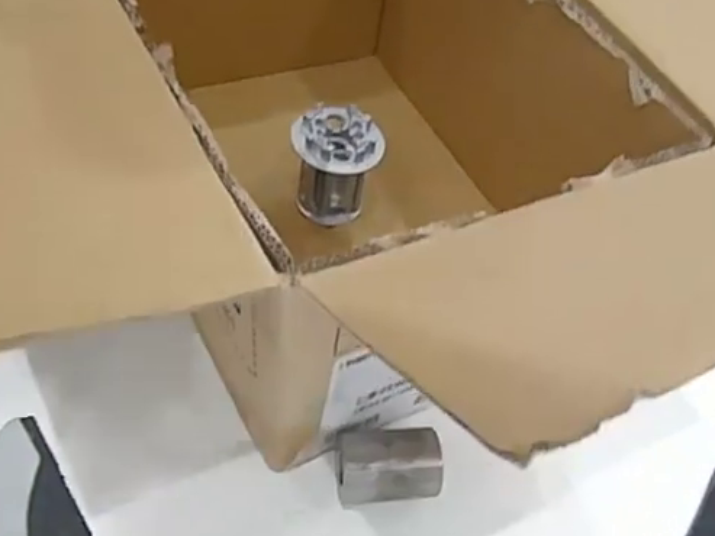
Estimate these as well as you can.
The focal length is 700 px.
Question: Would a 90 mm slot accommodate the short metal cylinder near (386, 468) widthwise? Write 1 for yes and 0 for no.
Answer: 1

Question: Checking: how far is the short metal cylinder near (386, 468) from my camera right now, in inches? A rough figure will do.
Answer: It's about 14 in away.

